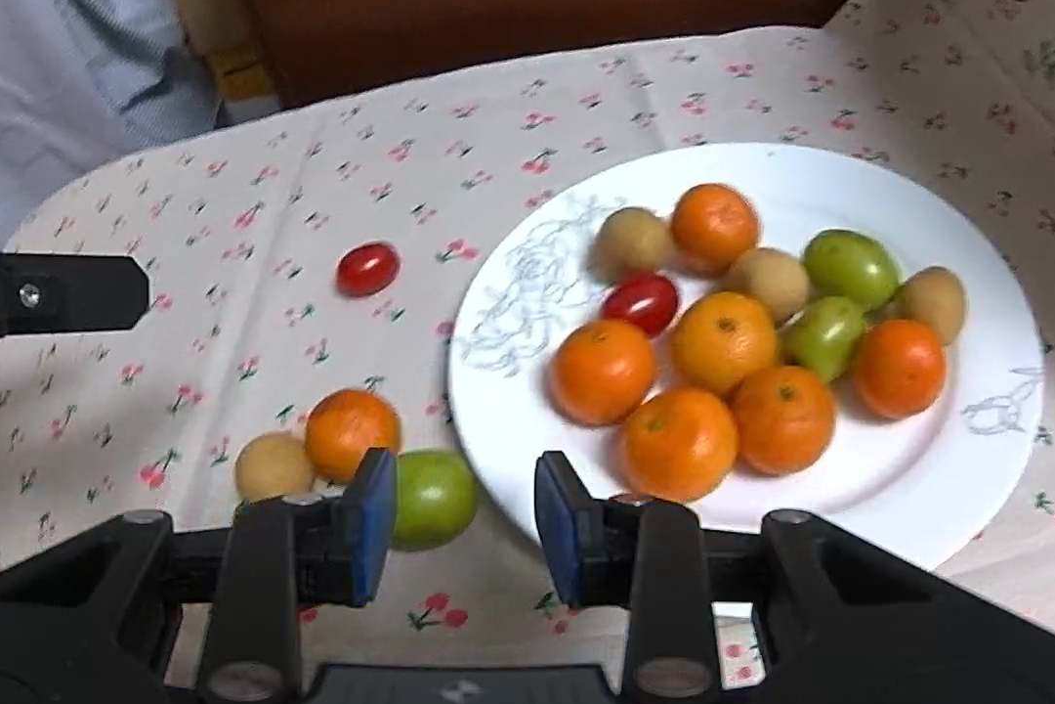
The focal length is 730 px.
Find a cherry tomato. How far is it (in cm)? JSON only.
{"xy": [368, 267], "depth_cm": 30.1}
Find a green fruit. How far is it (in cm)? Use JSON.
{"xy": [435, 500], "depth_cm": 20.3}
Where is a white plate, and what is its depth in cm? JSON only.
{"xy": [987, 470], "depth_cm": 16.5}
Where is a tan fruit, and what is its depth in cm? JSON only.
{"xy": [274, 467], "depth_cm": 22.7}
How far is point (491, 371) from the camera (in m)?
0.245
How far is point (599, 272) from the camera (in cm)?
27.5
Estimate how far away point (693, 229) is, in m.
0.249
